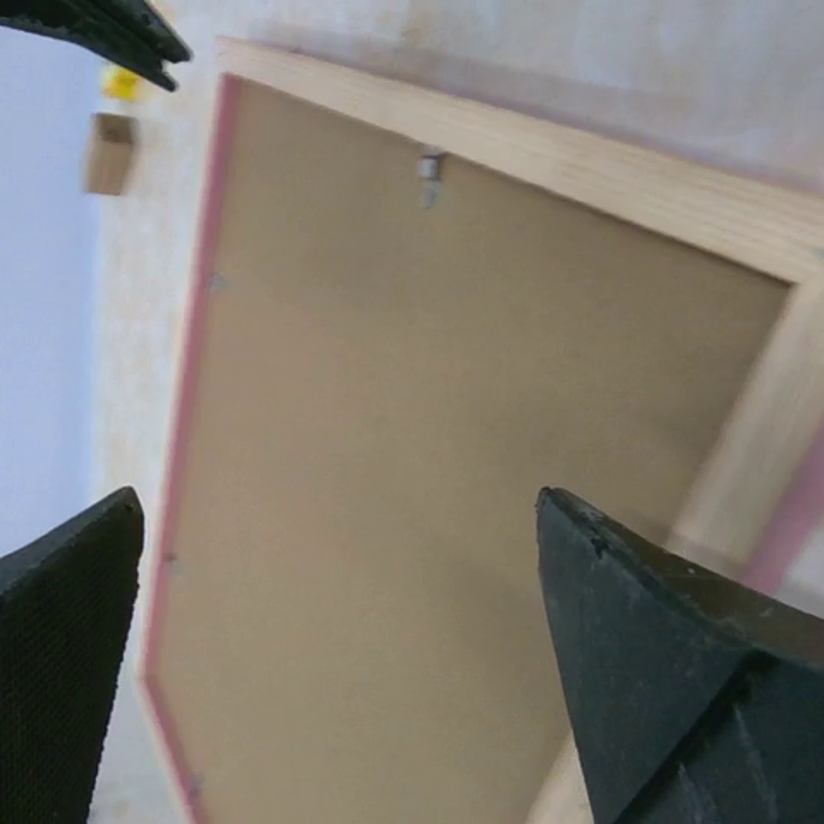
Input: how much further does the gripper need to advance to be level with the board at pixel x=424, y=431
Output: 8cm
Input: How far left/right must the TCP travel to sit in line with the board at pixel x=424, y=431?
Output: Right 3cm
